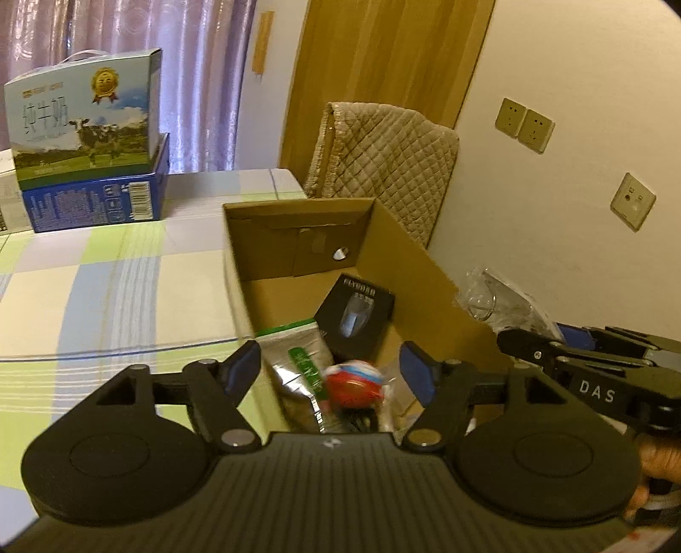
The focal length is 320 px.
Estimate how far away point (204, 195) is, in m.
0.597
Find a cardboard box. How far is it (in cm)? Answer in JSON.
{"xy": [84, 120], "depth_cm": 33.6}
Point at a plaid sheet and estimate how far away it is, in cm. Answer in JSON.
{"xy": [90, 302], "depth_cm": 35.0}
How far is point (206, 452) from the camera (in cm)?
5.3
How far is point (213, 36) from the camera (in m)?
1.013
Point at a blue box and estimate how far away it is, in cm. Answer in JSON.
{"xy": [131, 198], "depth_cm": 45.7}
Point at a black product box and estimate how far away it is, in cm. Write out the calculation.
Location: (353, 317)
Edges: (319, 308), (382, 333)
Size in the image = sqrt((382 - 319)^2 + (333 - 308)^2) = 68 px
Physical size: about 8.1 cm
Depth = focal length * physical size / size in the image = 320 * 8.1 / 68 = 38.1 cm
